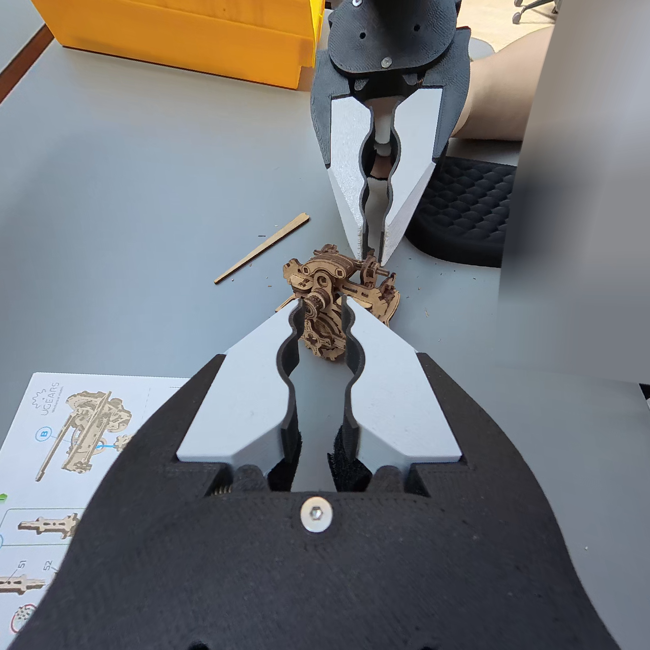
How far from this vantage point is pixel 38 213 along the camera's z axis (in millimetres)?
219

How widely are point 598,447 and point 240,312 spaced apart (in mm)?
284

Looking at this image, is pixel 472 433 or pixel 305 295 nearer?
pixel 472 433

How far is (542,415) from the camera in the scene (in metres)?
0.205

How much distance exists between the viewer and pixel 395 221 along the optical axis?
0.164 metres

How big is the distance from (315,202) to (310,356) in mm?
154

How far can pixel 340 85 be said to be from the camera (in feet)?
0.552

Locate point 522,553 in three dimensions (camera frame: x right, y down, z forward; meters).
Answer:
(0.035, 0.040, 0.048)

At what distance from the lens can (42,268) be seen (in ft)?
0.659

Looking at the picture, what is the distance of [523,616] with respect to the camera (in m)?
0.039

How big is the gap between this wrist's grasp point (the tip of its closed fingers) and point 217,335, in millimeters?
93

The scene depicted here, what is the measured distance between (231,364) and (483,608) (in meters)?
0.079

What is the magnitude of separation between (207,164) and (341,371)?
23.5cm

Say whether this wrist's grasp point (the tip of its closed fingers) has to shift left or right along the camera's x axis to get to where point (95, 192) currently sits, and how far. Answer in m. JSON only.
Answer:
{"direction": "left", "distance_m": 0.196}

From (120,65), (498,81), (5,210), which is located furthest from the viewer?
(120,65)

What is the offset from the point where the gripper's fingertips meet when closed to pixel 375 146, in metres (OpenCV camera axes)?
(0.039, -0.121, 0.054)

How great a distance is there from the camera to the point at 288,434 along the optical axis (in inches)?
2.86

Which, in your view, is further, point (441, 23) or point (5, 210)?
point (5, 210)

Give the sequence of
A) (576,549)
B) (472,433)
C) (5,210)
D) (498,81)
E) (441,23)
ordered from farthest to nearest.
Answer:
(498,81) → (5,210) → (576,549) → (441,23) → (472,433)

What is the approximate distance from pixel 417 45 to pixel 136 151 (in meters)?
0.253

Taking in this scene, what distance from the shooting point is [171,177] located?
251 millimetres

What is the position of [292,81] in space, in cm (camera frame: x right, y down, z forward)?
(-3.8, -28.5, 31.9)

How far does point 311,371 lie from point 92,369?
0.473 feet

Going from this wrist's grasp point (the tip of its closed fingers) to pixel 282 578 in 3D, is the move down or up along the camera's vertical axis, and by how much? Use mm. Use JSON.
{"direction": "down", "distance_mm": 54}

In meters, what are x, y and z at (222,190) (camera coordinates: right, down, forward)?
(-0.095, -0.124, 0.253)

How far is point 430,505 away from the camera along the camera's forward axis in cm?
5.1

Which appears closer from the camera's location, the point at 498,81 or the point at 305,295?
the point at 305,295
